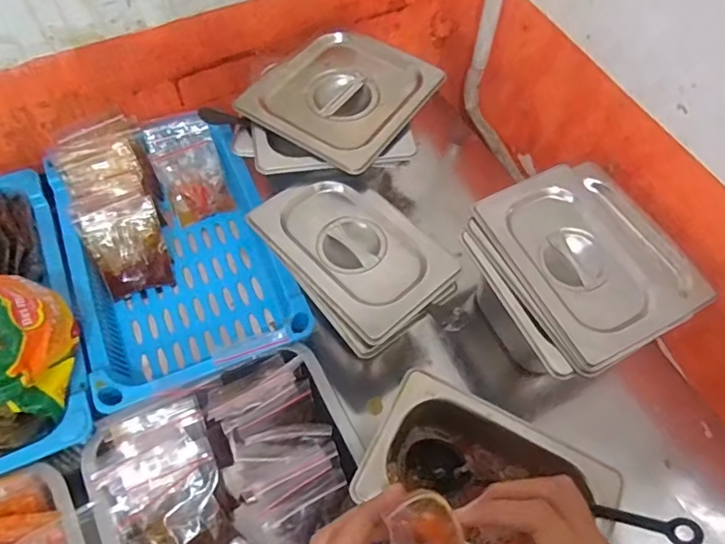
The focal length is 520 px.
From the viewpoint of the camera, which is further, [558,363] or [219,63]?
[219,63]

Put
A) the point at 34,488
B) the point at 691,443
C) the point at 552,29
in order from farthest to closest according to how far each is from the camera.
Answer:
1. the point at 552,29
2. the point at 691,443
3. the point at 34,488

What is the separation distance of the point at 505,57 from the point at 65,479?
0.622 m

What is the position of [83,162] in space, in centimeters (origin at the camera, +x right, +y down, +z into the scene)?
(-29.6, -11.6, 55.2)

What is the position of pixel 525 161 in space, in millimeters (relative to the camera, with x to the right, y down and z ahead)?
(211, -143, 672)

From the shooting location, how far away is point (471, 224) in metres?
0.481

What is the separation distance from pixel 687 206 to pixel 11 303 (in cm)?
57.6

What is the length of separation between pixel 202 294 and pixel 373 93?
27.9 cm

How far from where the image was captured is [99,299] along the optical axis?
52.1cm

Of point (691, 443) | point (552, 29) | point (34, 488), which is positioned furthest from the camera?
point (552, 29)

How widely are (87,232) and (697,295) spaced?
22.20 inches

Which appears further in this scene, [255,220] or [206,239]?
[206,239]

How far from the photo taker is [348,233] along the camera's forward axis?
0.477 meters

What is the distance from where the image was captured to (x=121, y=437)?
43.7 cm

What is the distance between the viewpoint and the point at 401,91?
53.9cm

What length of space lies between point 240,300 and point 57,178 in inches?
9.05

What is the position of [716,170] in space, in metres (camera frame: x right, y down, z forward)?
(0.305, -0.088, 0.449)

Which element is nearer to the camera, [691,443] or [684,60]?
[684,60]

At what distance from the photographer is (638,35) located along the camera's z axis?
46.2 cm

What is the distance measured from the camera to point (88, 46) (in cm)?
49.5

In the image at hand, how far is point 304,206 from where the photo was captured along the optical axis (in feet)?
1.592

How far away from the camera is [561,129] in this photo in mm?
591

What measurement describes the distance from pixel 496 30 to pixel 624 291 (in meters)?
0.352
